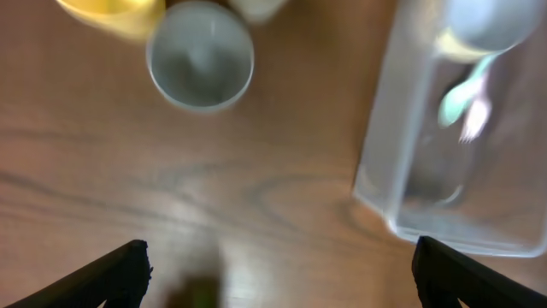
**Question:** what's the in-plane offset to the grey cup near x=199, y=66 from the tool tip's line
Answer in mm.
**Answer:** 78 to the left; 29 up

**Question:** Would the hand remain short of the grey cup near x=199, y=66 following a 400 millimetres forward move along its axis? Write 1 for yes and 0 for no.
**Answer:** 0

